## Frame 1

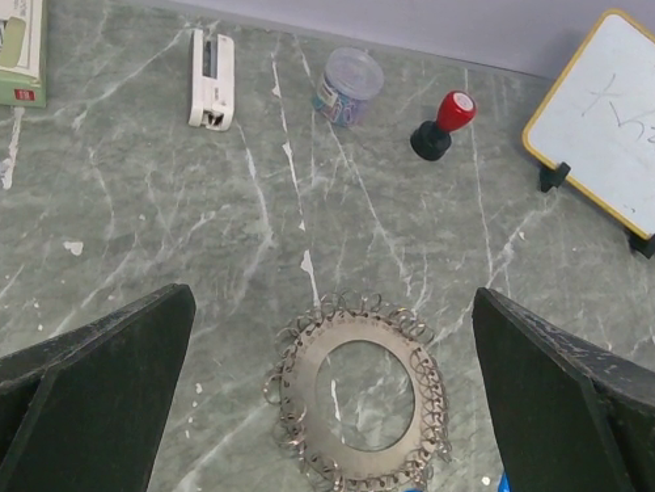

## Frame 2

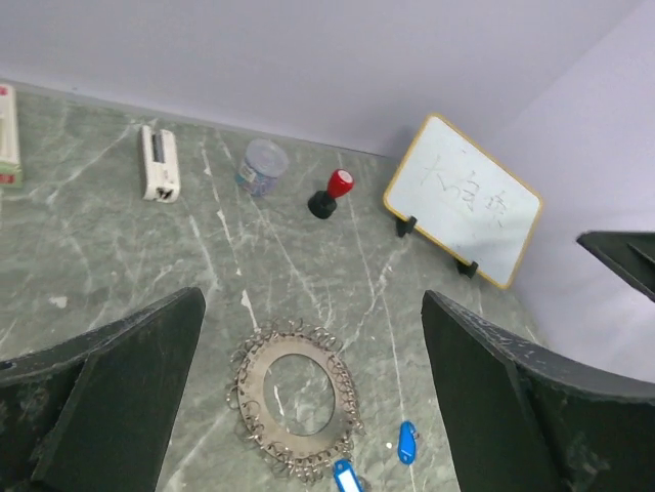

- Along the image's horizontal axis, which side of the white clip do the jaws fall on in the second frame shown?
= right
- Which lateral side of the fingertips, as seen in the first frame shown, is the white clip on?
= left
